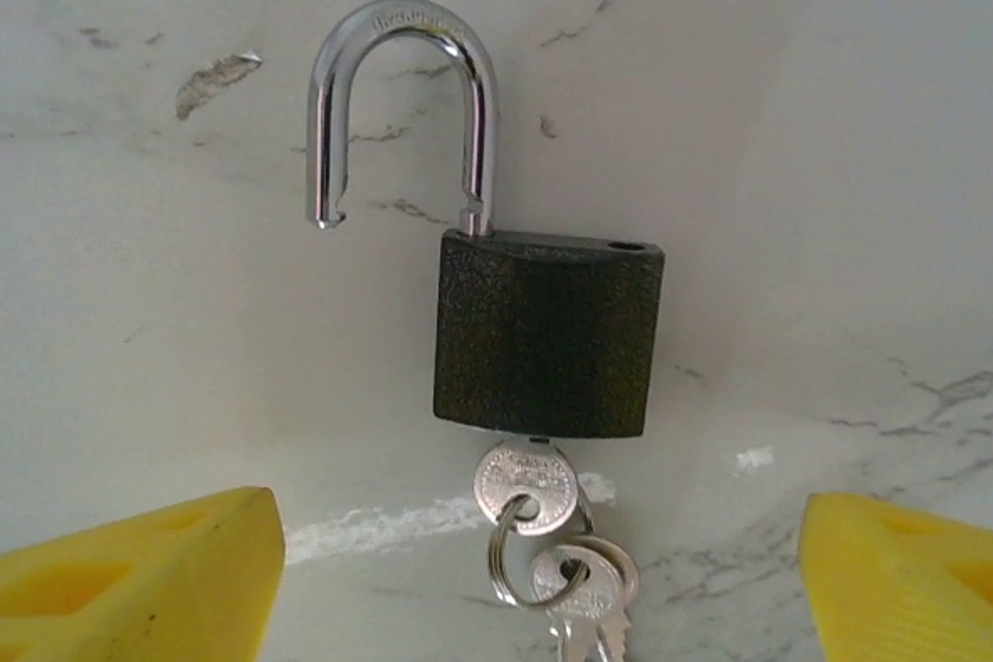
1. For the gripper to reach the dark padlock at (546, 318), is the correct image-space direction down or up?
up
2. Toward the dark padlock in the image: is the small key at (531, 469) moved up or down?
up
